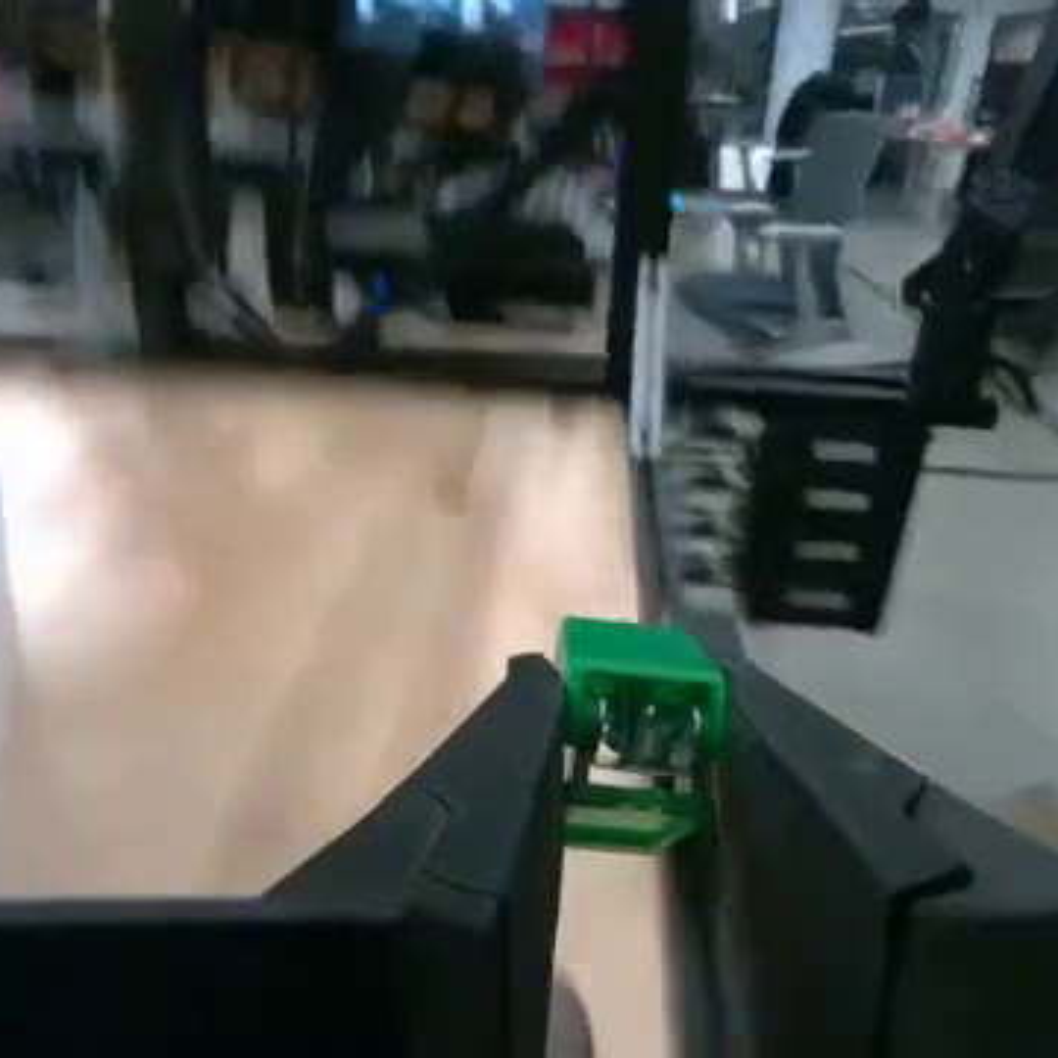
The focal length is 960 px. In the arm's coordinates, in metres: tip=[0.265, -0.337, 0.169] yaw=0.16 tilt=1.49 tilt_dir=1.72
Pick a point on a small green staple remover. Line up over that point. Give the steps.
Small green staple remover: pixel (630, 733)
Where the gripper would land: (639, 704)
Error right in the picture ≈ -0.003 m
Error up in the picture ≈ -0.010 m
Picture right, in the arm's axes = (cos(yaw), sin(yaw)) = (cos(0.16), sin(0.16)) = (0.987, 0.159)
Picture up, in the arm's axes = (-sin(yaw), cos(yaw)) = (-0.159, 0.987)
Move = error right × picture right + error up × picture up = -0.003 × (0.987, 0.159) + (-0.010) × (-0.159, 0.987) = (-0.001, -0.010) m
Target = tip + move = (0.265, -0.337) + (-0.001, -0.010) = (0.264, -0.347) m
Distance to move = √((-0.001)² + (-0.010)²) = 0.010 m
Already lined up (within 0.02 m)? 0.010 < 0.02, so yes
